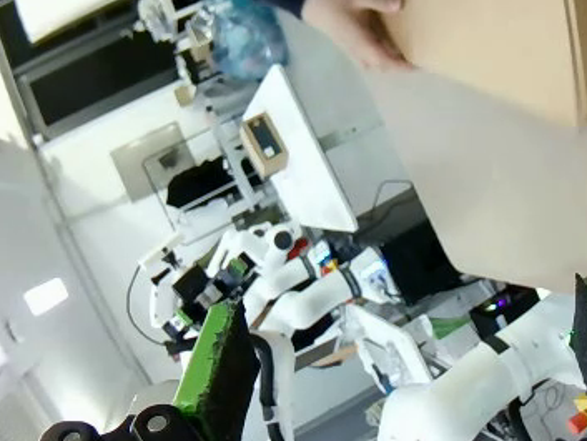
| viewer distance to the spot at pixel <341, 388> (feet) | 16.7 |
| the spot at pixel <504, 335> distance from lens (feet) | 3.0 |
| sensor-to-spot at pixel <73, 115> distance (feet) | 16.9 |
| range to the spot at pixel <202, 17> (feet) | 14.2 |
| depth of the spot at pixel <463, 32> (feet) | 1.6 |
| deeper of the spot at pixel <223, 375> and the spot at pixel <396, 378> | spot at pixel <396, 378> |
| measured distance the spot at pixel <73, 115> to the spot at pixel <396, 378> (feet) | 13.2 |
